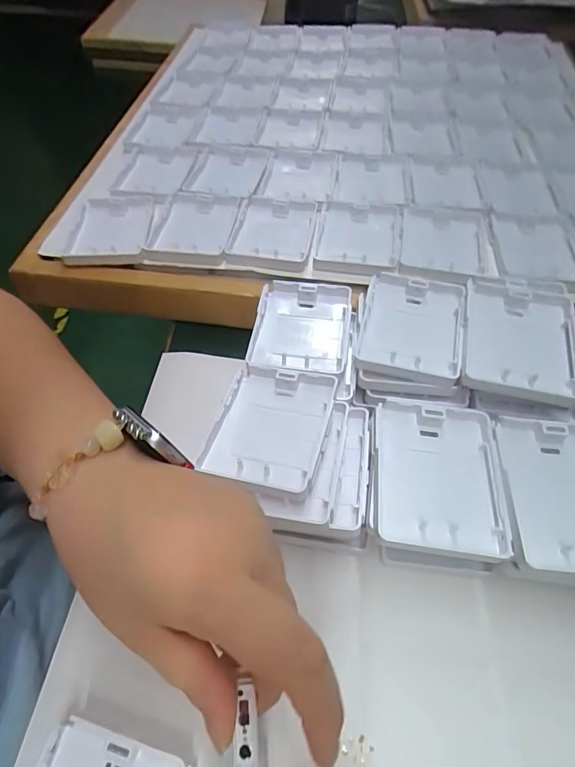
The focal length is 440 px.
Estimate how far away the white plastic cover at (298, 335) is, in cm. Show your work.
Endpoints: (254, 323), (348, 333)
Real span ~ 6.8 cm
Span in the image = sqrt((348 - 254)**2 + (333 - 323)**2) = 95 px
Distance = focal length * real span / span in the image = 440 * 6.8 / 95 = 31.5 cm
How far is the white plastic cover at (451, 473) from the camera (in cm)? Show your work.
Endpoints: (452, 406), (452, 562)
Real span ~ 8.5 cm
Span in the image = 562 - 406 = 156 px
Distance = focal length * real span / span in the image = 440 * 8.5 / 156 = 24.0 cm
